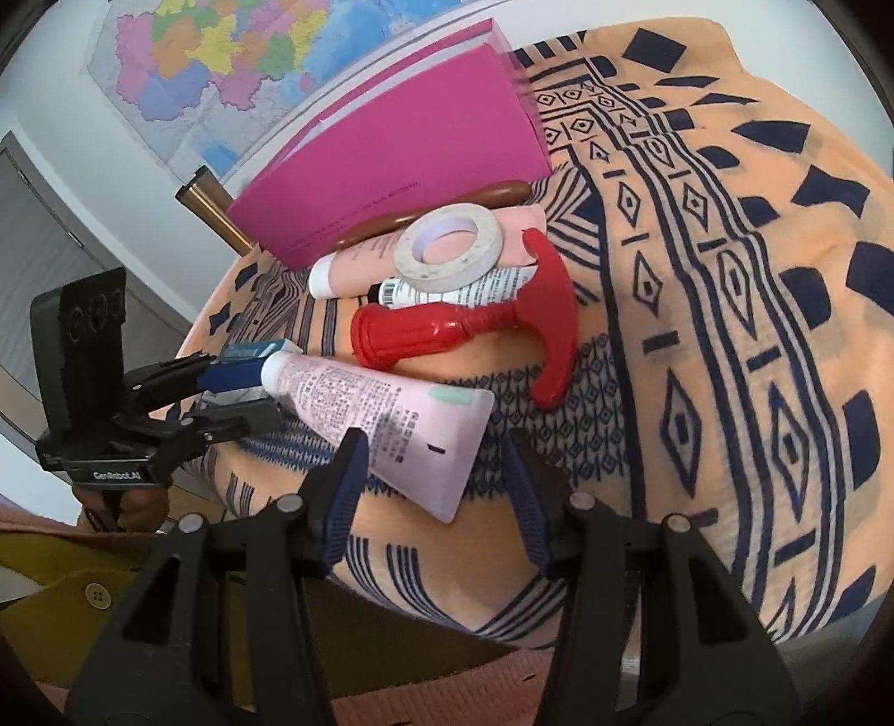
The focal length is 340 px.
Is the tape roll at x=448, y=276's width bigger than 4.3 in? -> No
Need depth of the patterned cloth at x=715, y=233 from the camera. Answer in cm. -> 11.6
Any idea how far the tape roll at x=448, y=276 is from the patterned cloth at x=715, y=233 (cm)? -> 13.7
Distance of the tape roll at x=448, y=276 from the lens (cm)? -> 15.9
